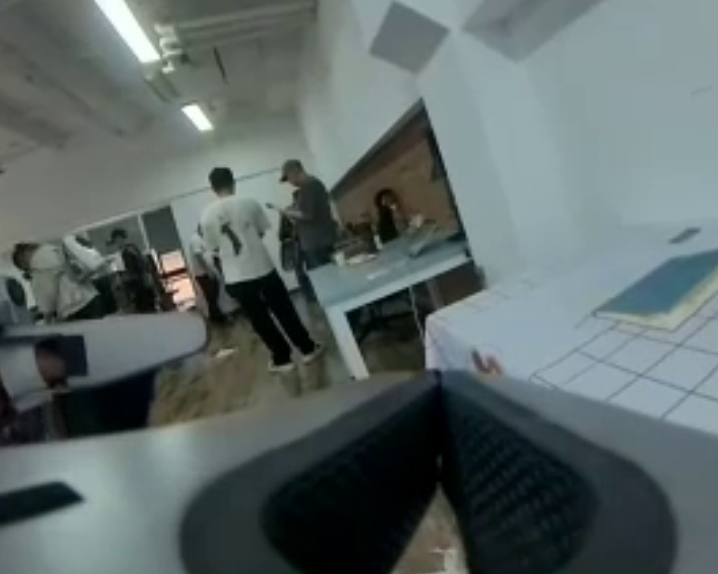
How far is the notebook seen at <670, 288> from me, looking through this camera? 0.53 metres
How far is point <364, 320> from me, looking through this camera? 3.49 metres
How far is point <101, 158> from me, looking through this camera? 5.58 metres
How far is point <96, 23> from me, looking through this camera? 3.06 metres
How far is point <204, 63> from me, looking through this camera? 3.71 metres
